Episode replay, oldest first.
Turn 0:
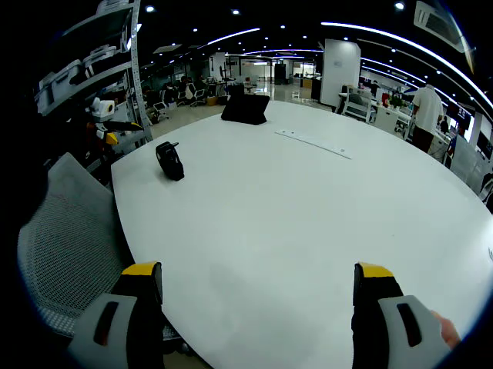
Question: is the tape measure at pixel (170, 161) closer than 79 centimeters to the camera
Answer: yes

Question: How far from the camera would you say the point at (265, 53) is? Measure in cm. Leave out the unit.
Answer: 495.3

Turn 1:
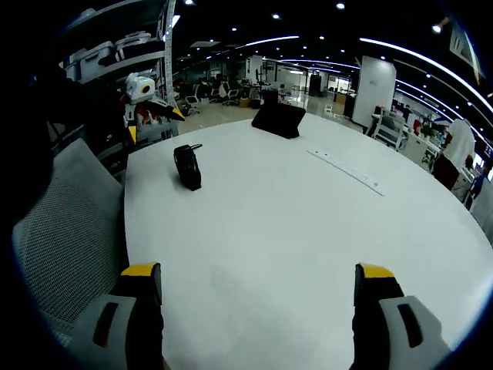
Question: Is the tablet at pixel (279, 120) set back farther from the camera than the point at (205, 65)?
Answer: no

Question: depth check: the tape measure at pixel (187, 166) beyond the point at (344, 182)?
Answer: no

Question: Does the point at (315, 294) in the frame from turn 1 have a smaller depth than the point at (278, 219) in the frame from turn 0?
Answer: yes

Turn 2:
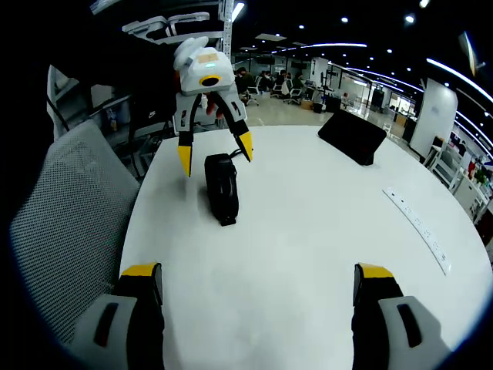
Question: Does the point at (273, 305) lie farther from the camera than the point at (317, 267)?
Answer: no

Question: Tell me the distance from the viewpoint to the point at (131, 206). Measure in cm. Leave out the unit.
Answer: 27.8

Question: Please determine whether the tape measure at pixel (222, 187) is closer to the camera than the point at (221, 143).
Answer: yes

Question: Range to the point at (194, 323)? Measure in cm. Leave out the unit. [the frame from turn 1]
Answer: 15.0

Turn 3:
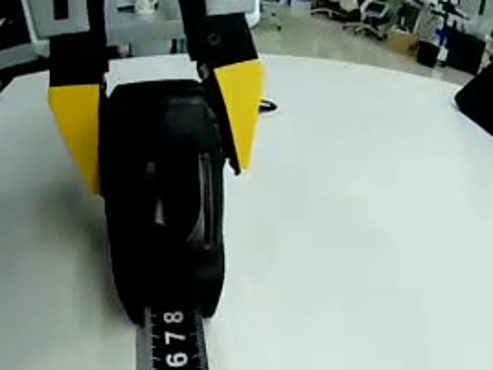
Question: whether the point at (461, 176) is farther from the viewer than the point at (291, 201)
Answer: yes

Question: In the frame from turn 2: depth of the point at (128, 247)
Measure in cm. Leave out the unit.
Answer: 19.8

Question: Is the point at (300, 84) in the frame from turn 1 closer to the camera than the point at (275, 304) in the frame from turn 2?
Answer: no

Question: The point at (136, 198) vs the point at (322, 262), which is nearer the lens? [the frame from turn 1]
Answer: point at (322, 262)

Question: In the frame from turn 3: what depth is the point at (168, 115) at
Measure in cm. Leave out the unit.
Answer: 13.7

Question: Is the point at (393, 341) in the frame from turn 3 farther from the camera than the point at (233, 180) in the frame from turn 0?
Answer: no

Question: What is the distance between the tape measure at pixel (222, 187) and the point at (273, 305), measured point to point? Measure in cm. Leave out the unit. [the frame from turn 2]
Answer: 17.2

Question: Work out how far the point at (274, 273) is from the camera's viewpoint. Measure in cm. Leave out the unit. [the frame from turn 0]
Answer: 21.0

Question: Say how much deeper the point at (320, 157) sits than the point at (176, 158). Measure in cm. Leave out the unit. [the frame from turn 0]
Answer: 8.2

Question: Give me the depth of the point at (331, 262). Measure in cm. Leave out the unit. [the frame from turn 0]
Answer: 21.5

